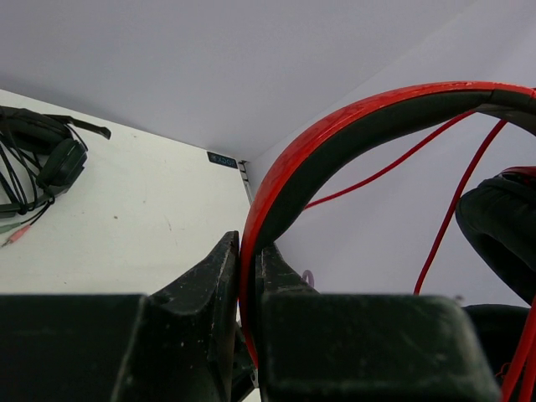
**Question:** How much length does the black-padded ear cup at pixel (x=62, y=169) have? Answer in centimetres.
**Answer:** 7.6cm

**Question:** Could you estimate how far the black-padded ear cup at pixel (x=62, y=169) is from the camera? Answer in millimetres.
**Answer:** 475mm

